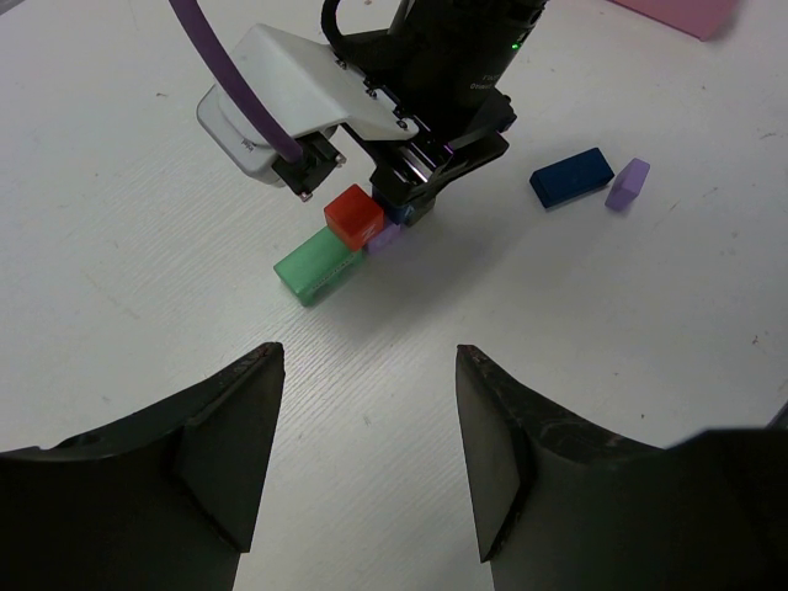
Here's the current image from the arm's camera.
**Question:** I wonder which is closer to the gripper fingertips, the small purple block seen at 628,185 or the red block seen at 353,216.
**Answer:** The red block

